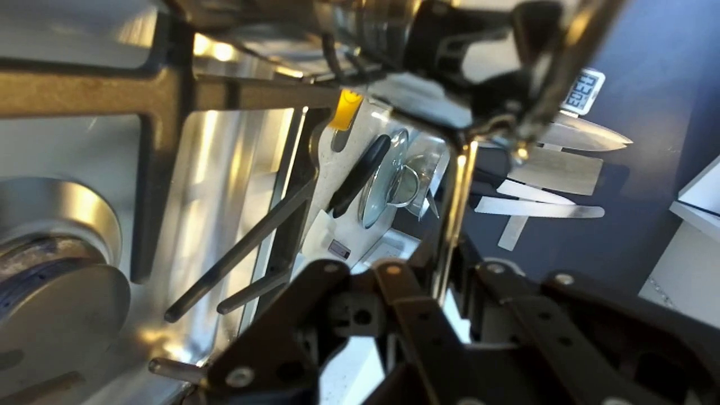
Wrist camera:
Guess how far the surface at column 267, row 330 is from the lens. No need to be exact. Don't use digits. ninety-eight millimetres
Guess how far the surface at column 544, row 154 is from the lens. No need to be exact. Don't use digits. eight hundred twenty-five millimetres
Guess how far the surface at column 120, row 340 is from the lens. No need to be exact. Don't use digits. two hundred fifty-three millimetres
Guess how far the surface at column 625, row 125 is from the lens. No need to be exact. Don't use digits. seven hundred sixty-eight millimetres
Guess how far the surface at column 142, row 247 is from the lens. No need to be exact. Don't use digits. one hundred fifty-two millimetres
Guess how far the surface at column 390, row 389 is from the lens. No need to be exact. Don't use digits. eighty-four millimetres
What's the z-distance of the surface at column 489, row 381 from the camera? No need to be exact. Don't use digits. eighty millimetres
